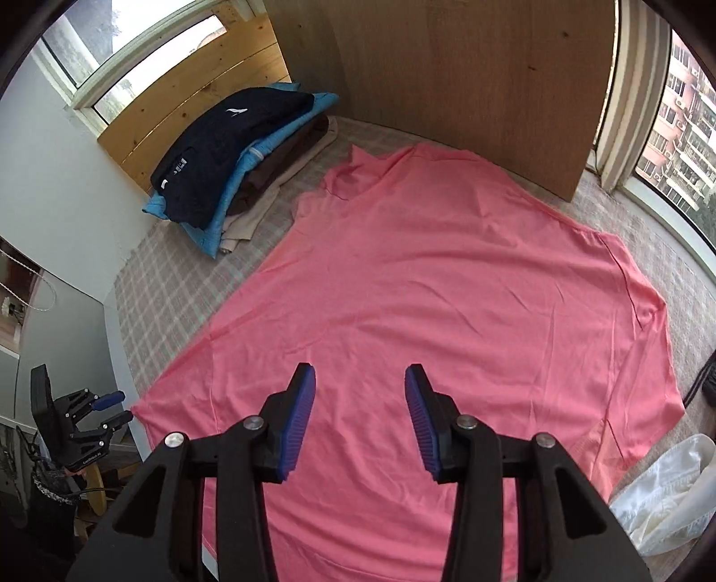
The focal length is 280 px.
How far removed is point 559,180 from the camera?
255mm

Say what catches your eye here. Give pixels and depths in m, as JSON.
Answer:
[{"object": "wooden board", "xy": [448, 81], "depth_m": 0.257}, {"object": "pink T-shirt", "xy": [439, 287], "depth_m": 0.257}]

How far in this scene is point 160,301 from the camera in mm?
367

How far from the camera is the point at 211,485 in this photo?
23.0 cm

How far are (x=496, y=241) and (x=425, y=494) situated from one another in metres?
0.252

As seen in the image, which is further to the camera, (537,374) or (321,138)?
(321,138)

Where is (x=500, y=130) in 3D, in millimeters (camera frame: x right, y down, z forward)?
(183, -219, 268)

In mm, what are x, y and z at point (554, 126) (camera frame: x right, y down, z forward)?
(227, -202, 206)

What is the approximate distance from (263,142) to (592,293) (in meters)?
0.425

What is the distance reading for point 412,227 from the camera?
11.29 inches

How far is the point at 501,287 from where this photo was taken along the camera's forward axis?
0.241 m

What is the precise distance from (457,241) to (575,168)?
193mm

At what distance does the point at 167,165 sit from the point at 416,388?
0.475 meters

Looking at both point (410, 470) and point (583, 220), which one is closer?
point (410, 470)

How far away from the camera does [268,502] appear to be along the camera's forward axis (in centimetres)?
20.9

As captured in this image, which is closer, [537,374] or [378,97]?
[537,374]

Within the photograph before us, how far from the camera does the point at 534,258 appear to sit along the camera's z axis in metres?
0.237

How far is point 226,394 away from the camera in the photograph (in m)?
0.265
